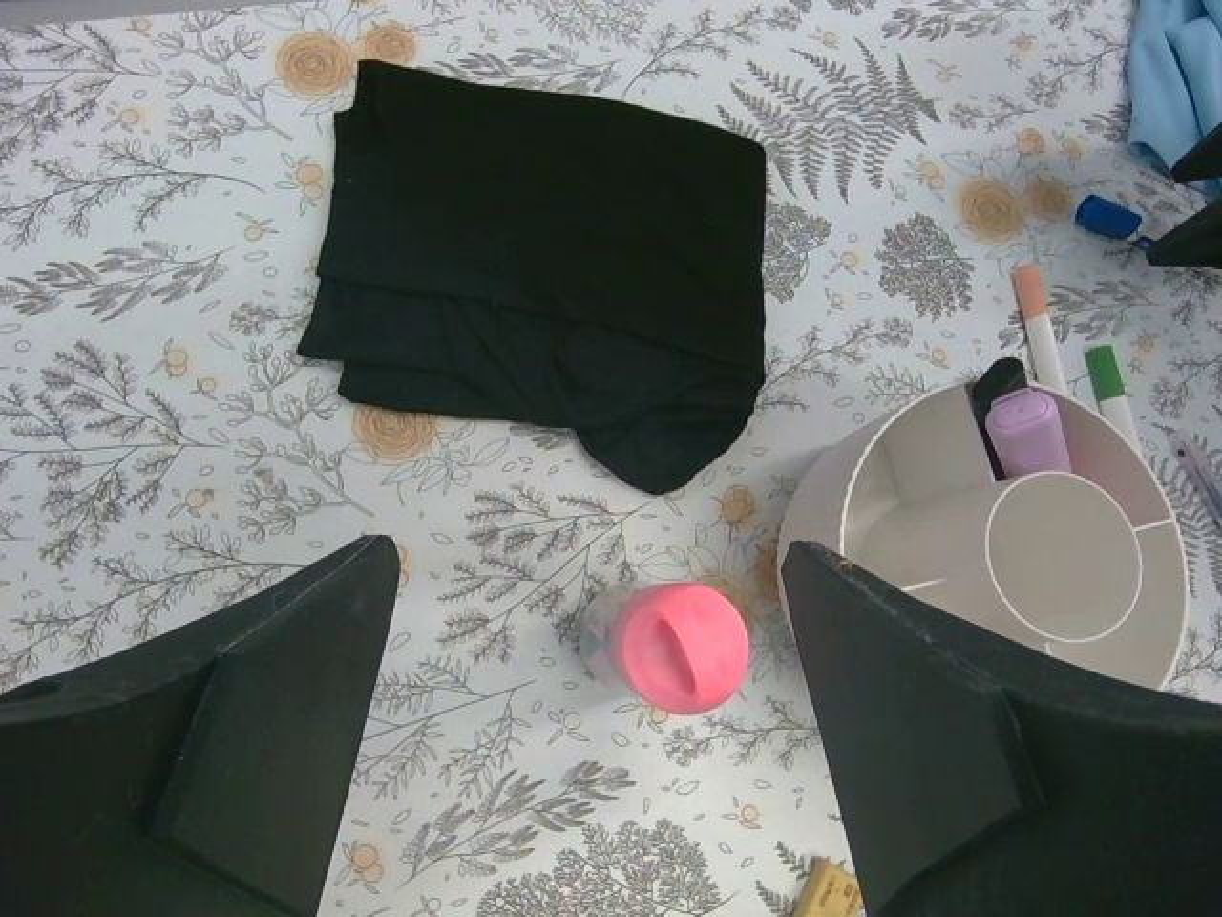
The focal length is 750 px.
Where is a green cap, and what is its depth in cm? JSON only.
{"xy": [1100, 358], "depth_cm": 41.6}
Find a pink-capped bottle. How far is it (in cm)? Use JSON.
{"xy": [673, 640], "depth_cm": 23.2}
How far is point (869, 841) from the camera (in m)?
0.107
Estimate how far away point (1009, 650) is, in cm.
9.0
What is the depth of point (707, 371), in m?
0.366
